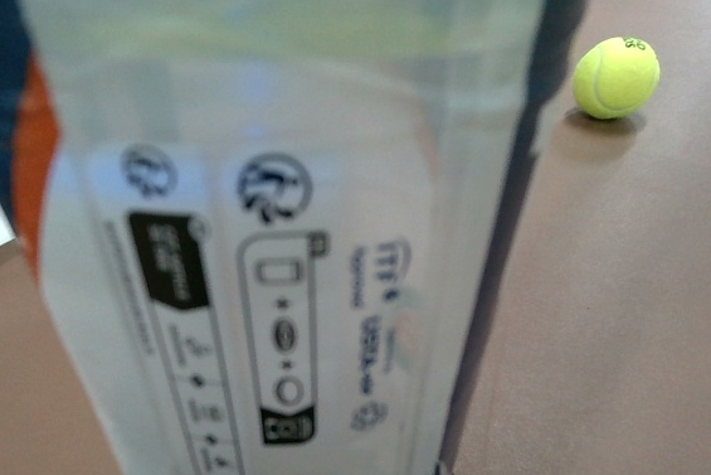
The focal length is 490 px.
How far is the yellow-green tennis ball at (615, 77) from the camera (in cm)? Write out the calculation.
Actual size: about 6.4 cm
Opposite edges: (599, 43), (632, 111)
Size in the image = sqrt((632 - 599)^2 + (111 - 43)^2) = 76 px
Depth = focal length * actual size / size in the image = 490 * 6.4 / 76 = 41.3 cm
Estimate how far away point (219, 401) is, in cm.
6.0
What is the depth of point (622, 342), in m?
0.263
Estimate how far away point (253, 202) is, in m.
0.048
